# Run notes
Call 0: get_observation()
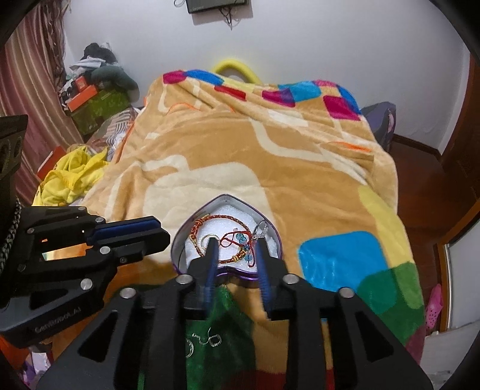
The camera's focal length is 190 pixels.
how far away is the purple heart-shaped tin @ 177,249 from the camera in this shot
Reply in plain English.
165 mm, roughly.

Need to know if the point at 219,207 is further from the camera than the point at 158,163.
no

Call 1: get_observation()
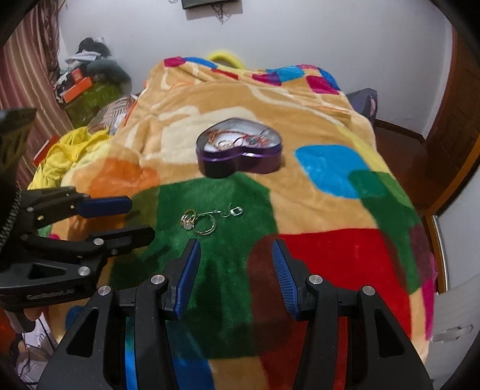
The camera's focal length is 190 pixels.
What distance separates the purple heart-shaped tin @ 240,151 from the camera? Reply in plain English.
Its depth is about 195 mm.

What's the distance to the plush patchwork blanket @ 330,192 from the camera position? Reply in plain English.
It's 178 mm away.

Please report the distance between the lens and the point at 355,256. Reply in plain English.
The point at 355,256 sits about 126 mm away.

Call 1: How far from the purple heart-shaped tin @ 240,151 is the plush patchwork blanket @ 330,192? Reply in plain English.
It's about 106 mm.

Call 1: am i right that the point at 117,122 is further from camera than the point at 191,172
yes

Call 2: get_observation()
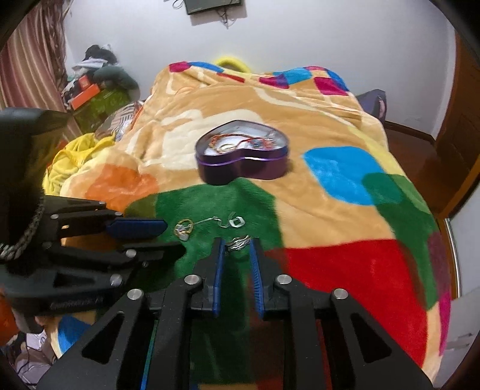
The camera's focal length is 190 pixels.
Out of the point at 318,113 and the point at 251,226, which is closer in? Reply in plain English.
Going with the point at 251,226.

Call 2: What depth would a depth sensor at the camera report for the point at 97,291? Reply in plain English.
About 64 mm from the camera.

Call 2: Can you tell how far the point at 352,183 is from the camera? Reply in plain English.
It's roughly 165 mm from the lens.

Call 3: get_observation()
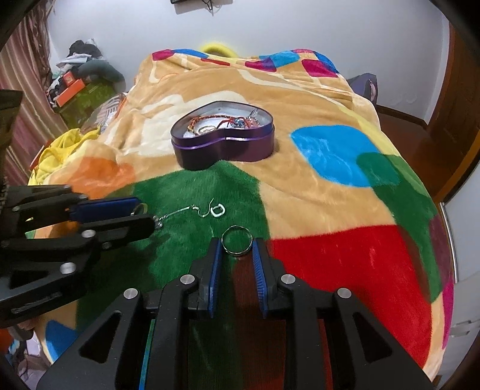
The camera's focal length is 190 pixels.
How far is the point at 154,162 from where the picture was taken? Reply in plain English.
About 186 mm.

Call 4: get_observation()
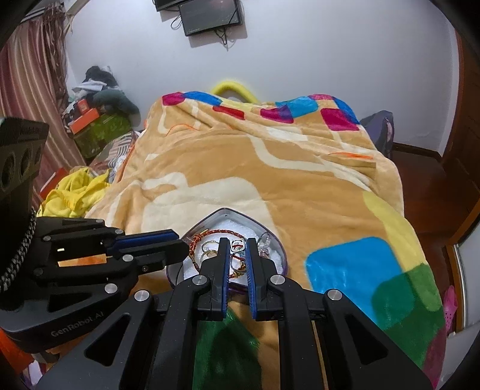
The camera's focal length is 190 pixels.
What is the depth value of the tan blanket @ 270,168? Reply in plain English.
256 mm, roughly.

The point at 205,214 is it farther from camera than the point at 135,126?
no

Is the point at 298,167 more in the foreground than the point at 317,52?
yes

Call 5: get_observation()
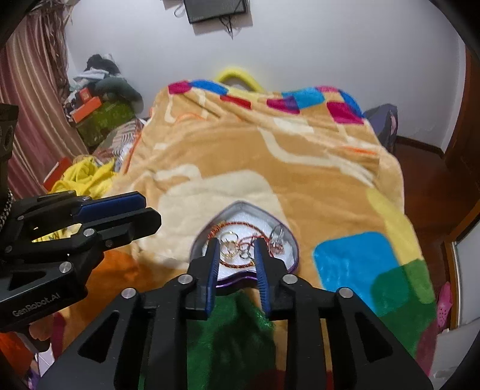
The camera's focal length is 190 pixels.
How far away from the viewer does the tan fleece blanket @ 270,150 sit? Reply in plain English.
Approximately 280 mm.

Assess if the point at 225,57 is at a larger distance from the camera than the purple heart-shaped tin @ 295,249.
yes

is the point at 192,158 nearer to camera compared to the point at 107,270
no

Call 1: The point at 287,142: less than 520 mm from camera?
yes

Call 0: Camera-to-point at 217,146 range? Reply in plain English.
Approximately 275 mm.

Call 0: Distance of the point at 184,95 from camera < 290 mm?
no

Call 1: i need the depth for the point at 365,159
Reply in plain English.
217 mm or so.

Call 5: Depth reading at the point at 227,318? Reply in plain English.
The point at 227,318 sits about 144 mm away.

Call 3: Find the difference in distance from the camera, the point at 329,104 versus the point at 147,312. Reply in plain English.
Depth difference is 165 mm.

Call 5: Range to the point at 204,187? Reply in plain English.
It's 269 mm away.

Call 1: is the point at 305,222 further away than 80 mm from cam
yes

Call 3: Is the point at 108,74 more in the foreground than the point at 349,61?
no

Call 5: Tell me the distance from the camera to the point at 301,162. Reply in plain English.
Roughly 264 mm from the viewpoint.

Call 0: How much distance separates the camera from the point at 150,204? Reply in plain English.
That's 241 mm.

